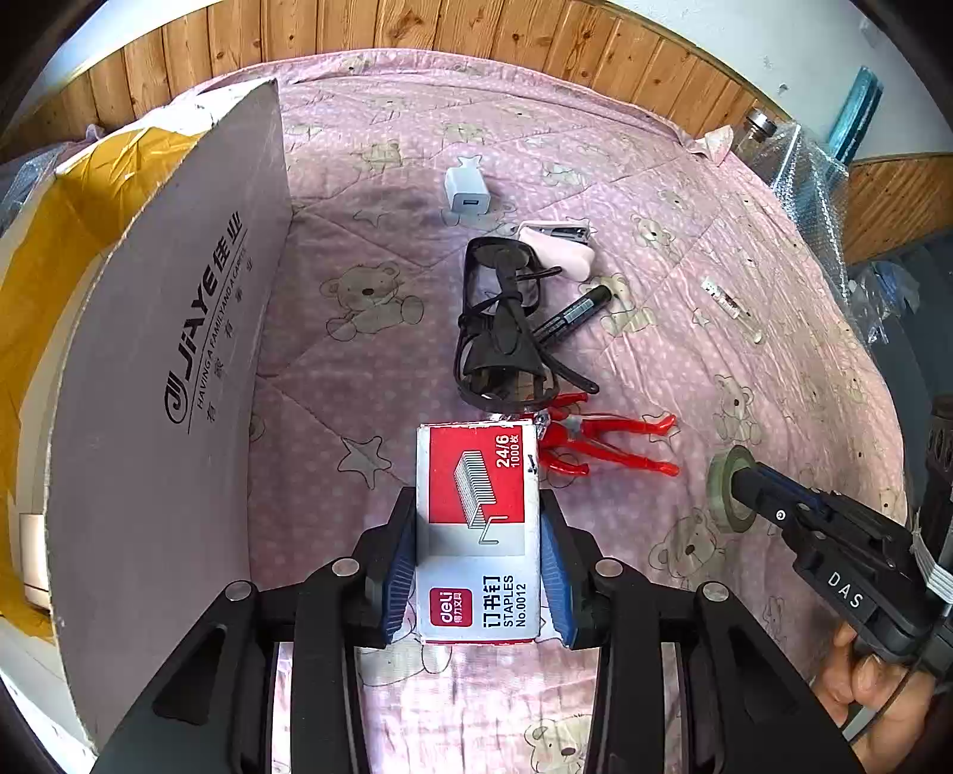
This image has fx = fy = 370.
Write the position of the white charger relative to the camera as x, y, z, in mm, using the axes x forward, y left, z up. Answer: (254, 9, 172)
